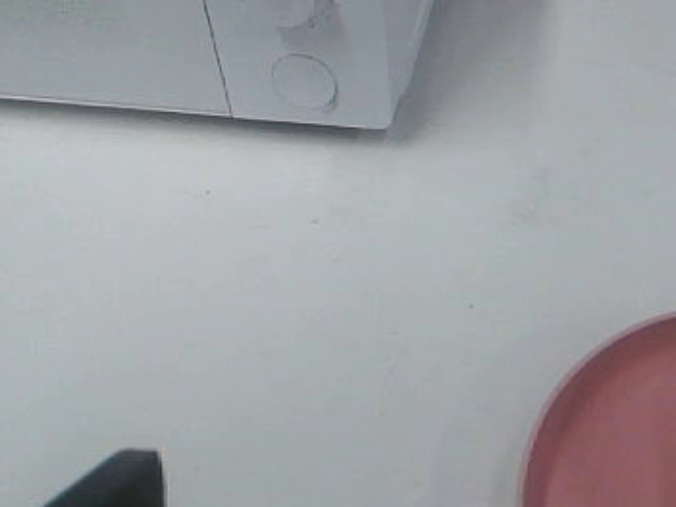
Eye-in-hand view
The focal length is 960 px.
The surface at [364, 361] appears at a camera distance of 45 centimeters.
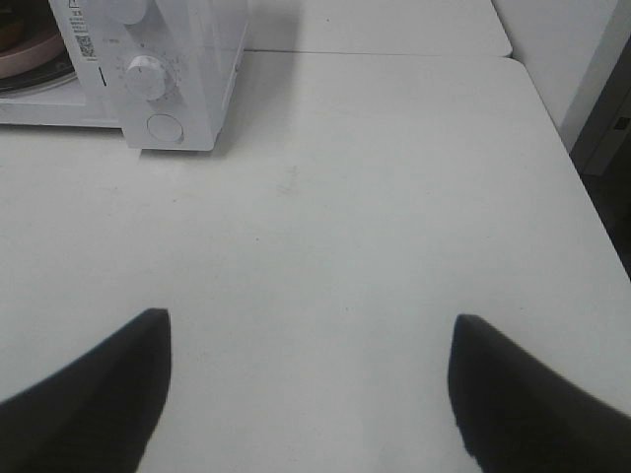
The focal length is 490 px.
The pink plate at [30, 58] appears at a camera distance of 54 centimeters.
